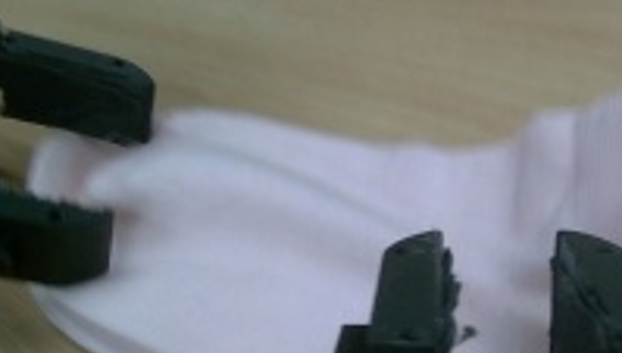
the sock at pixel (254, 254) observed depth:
0.166m
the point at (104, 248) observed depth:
0.177m
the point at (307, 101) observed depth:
0.207m
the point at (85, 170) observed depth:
0.209m
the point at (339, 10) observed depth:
0.234m
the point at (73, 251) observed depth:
0.171m
